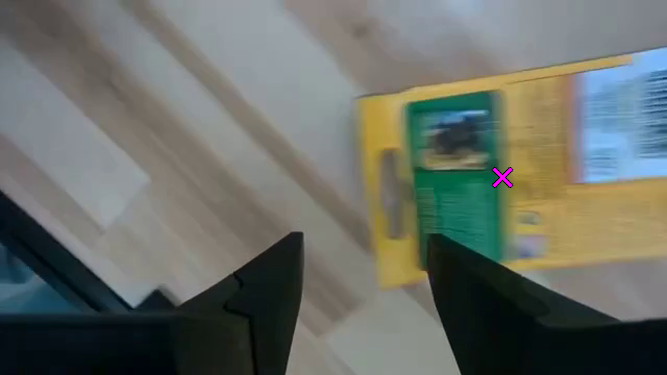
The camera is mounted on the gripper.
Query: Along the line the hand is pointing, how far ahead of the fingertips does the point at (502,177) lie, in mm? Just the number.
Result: 13
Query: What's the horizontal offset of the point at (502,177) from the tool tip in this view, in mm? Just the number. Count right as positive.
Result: 47
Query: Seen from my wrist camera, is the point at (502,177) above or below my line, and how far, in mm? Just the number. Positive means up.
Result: 19
